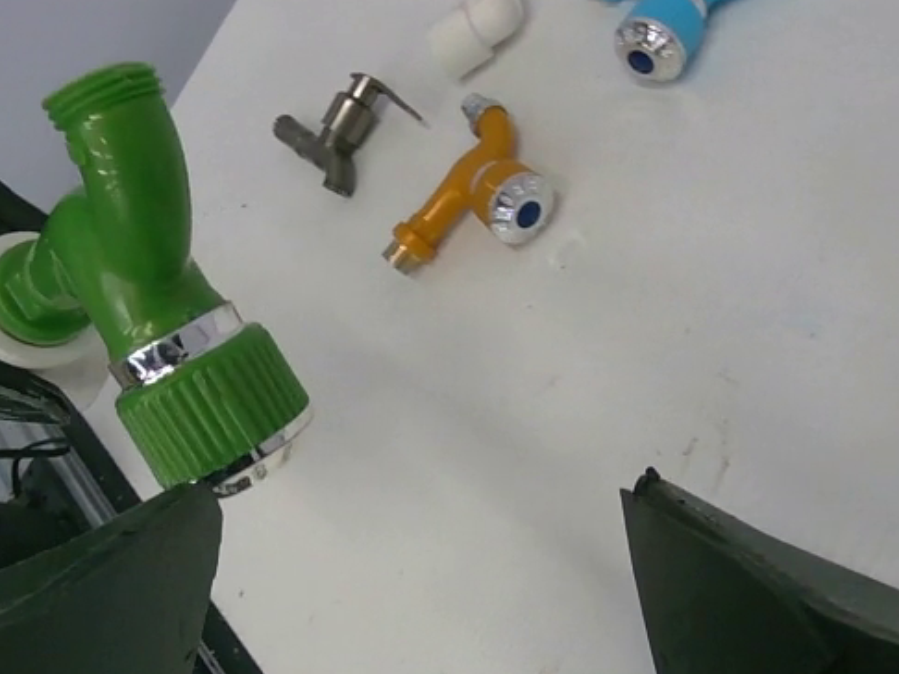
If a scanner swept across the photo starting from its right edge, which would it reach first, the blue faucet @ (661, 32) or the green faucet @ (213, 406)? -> the blue faucet
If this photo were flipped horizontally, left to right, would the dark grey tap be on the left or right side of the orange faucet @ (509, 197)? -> right
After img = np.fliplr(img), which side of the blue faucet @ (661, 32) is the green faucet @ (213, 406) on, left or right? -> right
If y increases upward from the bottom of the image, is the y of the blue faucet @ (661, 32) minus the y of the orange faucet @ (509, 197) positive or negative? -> positive
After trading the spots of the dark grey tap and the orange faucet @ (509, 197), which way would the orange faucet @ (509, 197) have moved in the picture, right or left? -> left
